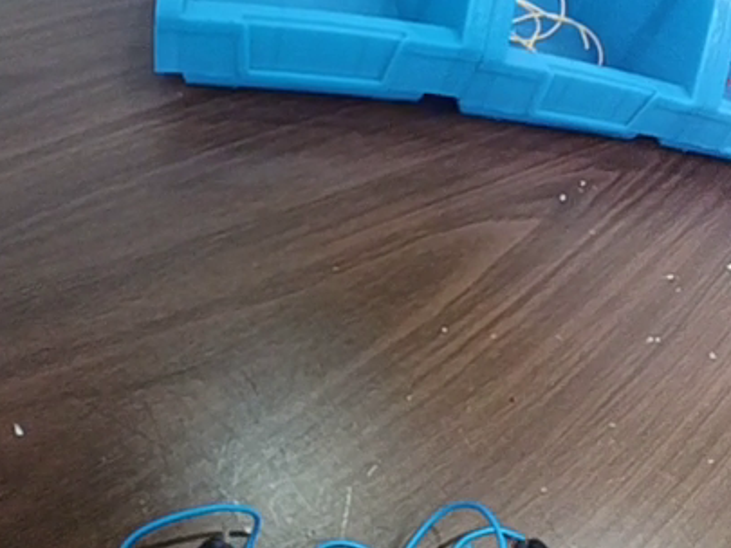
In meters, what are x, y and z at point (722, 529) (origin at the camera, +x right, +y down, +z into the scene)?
(0.164, 0.119, 0.231)

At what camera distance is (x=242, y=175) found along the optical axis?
271 mm

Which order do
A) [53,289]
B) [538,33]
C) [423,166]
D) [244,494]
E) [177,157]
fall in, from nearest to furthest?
[244,494]
[53,289]
[177,157]
[423,166]
[538,33]

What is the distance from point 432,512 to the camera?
210 mm

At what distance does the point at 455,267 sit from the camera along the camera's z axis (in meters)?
0.27

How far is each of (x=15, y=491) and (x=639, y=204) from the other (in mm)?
342

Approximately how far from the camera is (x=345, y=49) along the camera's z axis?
0.27 meters

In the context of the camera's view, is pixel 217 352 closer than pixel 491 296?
Yes

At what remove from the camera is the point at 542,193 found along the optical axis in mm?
313

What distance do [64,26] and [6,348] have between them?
0.651 feet

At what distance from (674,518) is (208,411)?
0.20 metres

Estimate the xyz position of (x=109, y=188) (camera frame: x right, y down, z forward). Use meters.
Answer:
(-0.113, -0.037, 0.249)

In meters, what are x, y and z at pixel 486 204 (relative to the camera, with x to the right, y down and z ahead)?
(0.061, -0.035, 0.299)

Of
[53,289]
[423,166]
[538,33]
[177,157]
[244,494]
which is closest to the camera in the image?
[244,494]

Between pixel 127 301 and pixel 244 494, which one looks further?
pixel 127 301

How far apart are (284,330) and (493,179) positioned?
14.3 cm

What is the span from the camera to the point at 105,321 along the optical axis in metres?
0.22

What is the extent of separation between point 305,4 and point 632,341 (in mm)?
269

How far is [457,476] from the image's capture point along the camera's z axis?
220 millimetres

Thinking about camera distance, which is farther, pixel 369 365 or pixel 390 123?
pixel 390 123

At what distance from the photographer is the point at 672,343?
0.28m

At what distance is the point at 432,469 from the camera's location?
0.22 meters

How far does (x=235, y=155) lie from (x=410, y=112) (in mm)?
103
